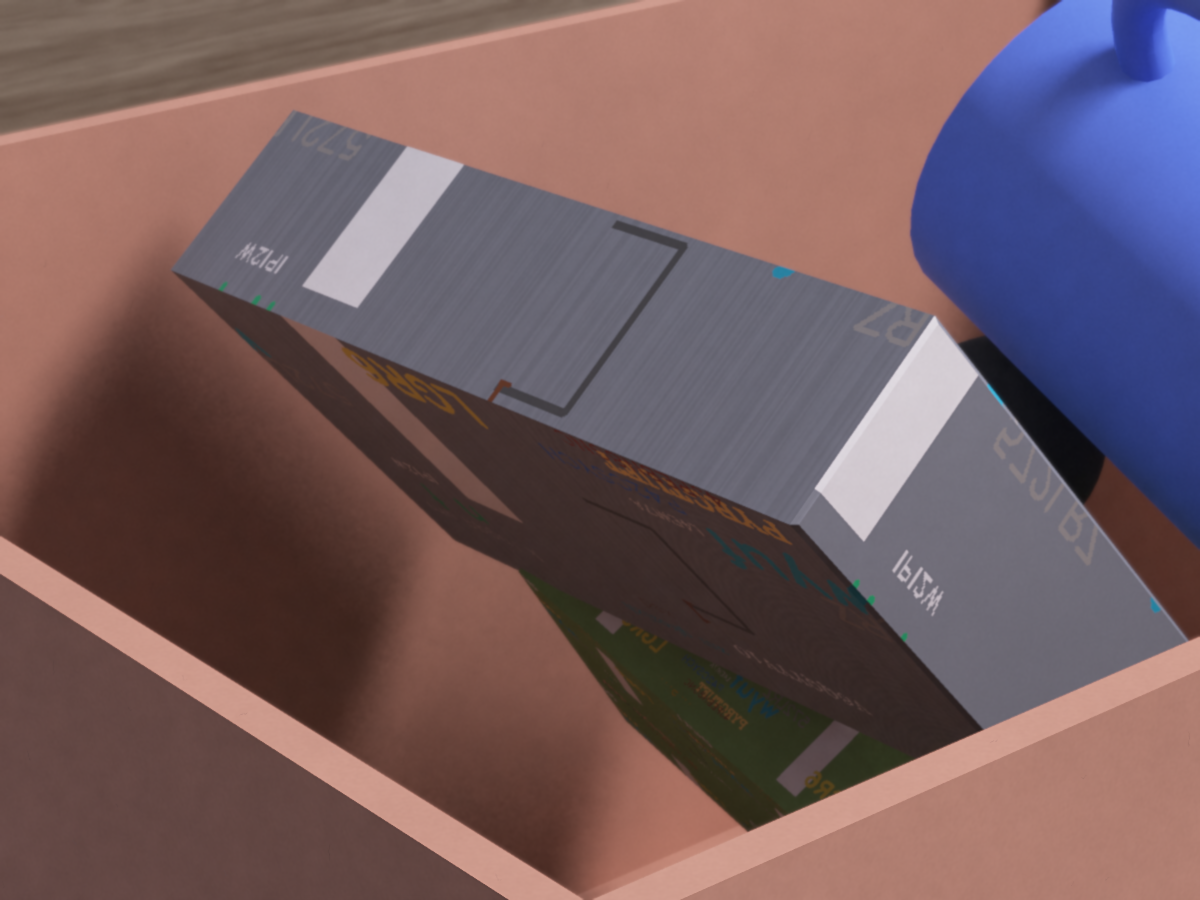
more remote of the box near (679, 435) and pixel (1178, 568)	pixel (1178, 568)
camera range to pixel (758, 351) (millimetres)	474
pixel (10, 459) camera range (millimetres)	596
